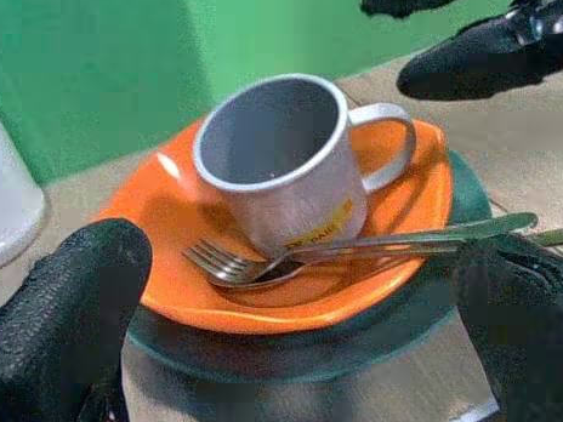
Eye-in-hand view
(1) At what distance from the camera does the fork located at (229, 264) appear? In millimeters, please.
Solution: Depth: 283 mm.
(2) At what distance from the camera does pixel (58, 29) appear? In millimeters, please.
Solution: Depth: 375 mm.
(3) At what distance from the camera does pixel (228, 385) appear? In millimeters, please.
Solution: Depth: 256 mm.
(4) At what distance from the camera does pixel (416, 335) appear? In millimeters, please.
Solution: Depth: 226 mm.
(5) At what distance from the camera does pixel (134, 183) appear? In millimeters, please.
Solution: Depth: 294 mm.
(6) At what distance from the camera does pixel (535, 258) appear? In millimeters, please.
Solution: Depth: 83 mm.
